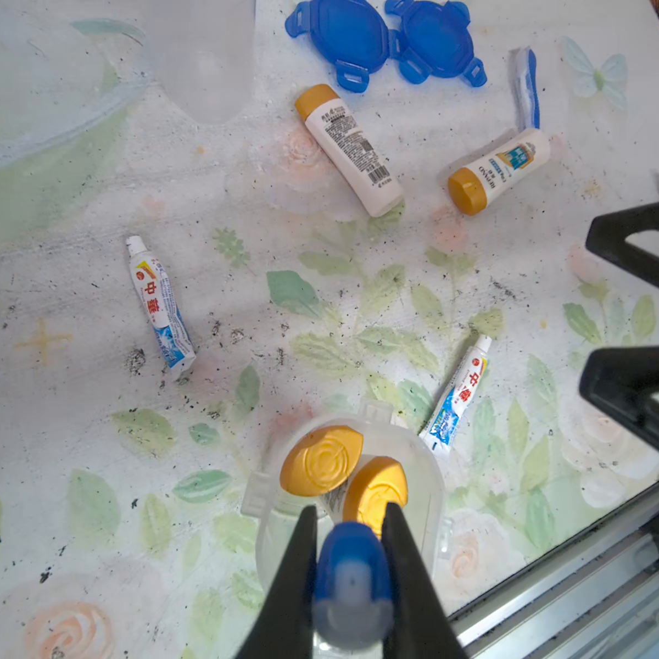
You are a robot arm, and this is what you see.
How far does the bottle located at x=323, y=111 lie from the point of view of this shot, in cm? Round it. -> That's 32 cm.
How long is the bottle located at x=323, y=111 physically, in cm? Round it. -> It's about 12 cm long.
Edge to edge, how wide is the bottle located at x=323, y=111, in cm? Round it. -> Looks like 3 cm.
